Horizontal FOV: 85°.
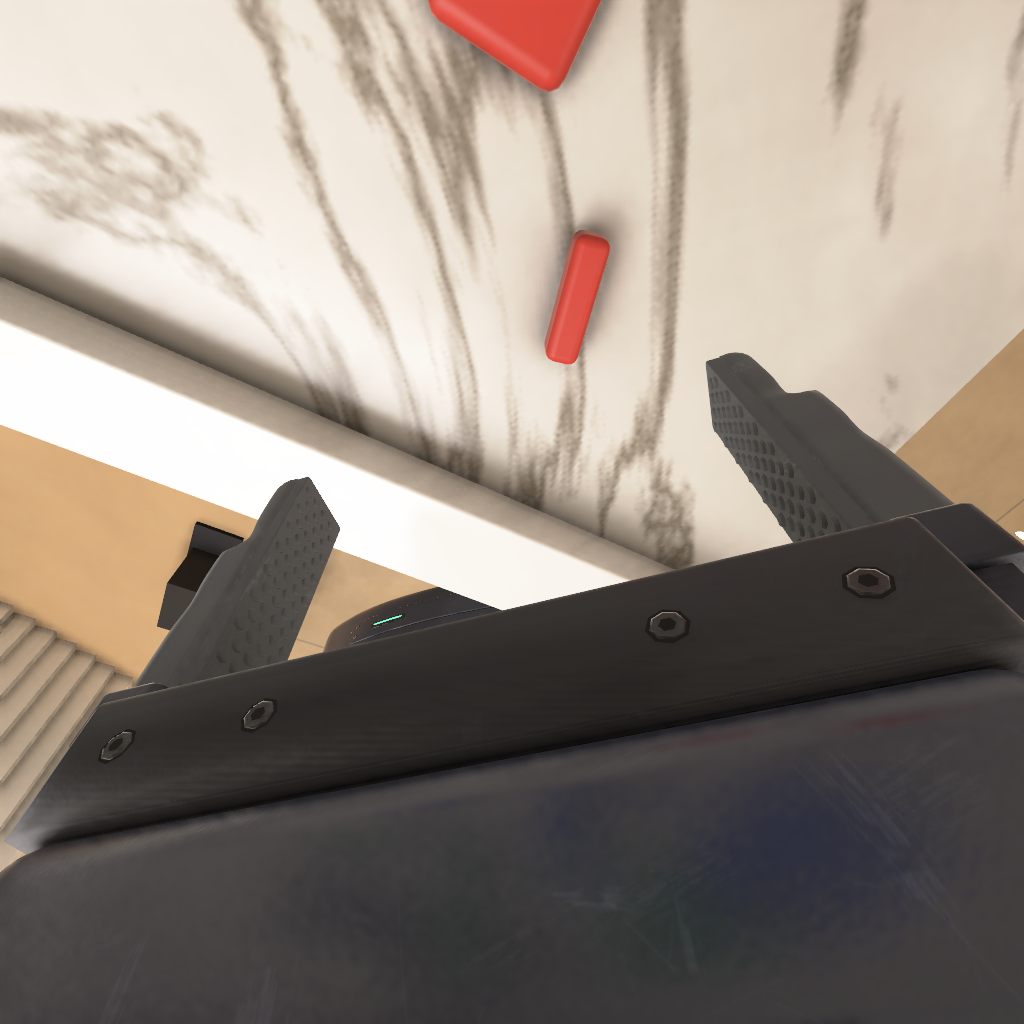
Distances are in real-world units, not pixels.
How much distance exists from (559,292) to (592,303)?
0.015m

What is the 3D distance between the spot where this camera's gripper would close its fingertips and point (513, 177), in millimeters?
122

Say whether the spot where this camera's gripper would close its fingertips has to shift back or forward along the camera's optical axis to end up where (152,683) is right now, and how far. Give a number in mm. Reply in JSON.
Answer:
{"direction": "back", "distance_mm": 59}

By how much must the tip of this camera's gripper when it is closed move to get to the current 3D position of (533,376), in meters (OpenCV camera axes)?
(0.011, -0.045, 0.100)

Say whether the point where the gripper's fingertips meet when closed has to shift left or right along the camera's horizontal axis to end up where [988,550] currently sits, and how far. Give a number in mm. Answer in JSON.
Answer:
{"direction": "right", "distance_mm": 61}

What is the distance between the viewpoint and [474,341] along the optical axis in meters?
0.245

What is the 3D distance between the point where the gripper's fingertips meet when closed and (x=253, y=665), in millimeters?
82

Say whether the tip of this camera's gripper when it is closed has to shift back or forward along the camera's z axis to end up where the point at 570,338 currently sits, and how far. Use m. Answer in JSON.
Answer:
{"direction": "forward", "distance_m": 0.072}

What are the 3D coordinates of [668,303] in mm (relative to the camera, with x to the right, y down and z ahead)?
(67, -89, 237)

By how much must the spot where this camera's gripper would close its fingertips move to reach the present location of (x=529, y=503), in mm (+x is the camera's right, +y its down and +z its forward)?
(11, 12, 139)

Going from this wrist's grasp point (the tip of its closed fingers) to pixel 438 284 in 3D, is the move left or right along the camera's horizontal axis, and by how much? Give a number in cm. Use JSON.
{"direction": "left", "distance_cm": 2.9}

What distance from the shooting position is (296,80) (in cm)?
19.3

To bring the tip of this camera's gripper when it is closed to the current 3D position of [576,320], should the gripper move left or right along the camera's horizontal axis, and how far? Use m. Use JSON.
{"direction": "right", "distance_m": 0.027}

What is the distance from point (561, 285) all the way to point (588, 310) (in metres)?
0.015

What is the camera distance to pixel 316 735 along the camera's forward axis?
0.063 metres

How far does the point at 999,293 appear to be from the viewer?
0.237 meters

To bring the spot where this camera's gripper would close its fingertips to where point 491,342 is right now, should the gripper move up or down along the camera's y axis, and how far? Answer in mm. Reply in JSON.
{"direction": "up", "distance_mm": 58}

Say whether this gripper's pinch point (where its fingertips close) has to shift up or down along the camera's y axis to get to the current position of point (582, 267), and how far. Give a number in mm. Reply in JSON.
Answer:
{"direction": "up", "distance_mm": 76}

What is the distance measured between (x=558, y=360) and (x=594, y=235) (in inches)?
1.90

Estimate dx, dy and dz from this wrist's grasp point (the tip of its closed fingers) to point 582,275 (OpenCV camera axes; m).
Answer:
(0.029, -0.074, 0.058)
